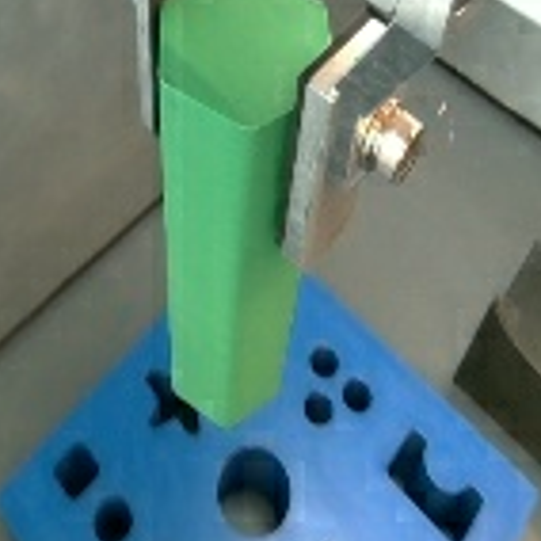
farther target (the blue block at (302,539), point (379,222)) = point (379,222)
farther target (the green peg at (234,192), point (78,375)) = point (78,375)
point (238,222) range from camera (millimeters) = 136
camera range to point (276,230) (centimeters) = 15
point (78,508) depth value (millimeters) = 336
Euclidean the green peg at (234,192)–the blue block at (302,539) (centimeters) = 25
